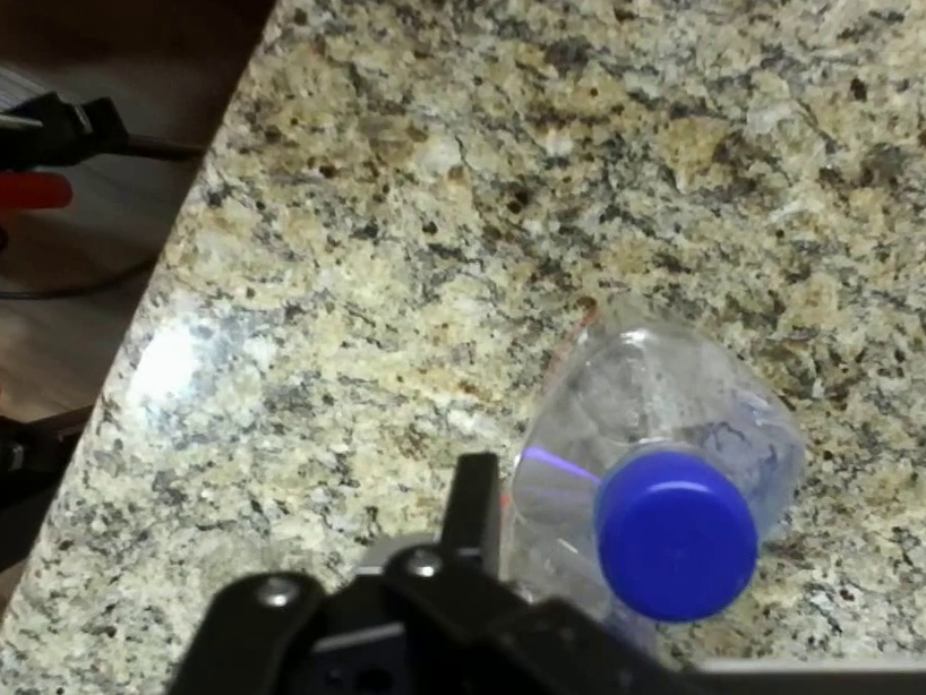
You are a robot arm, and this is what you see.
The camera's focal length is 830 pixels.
Q: Any idea how wide the blue cap located at column 672, row 514 is, in cm? Tell me briefly.
A: roughly 2.9 centimeters
